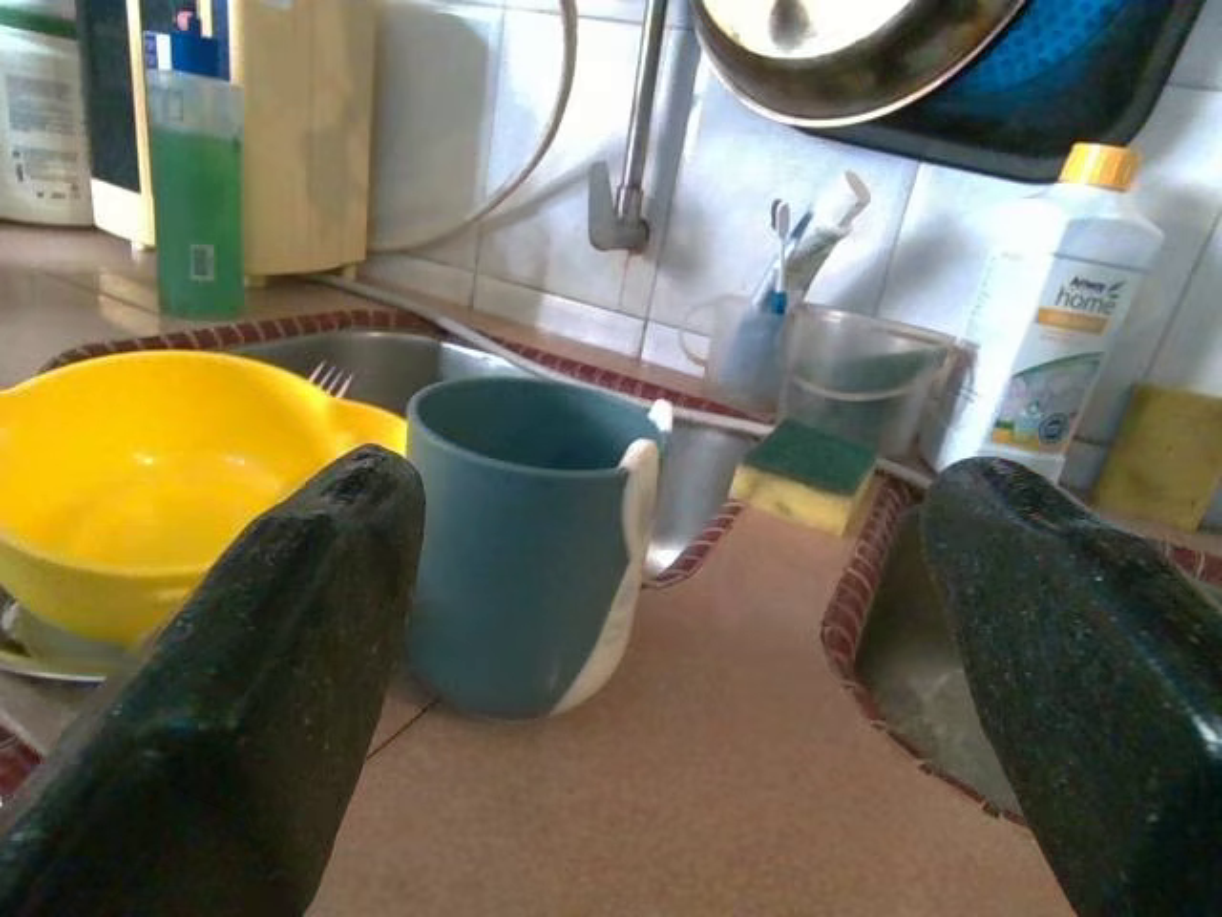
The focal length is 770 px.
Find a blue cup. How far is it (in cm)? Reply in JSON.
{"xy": [520, 541], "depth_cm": 20.9}
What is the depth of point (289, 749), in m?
0.061
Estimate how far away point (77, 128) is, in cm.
77.6
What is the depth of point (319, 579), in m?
0.068
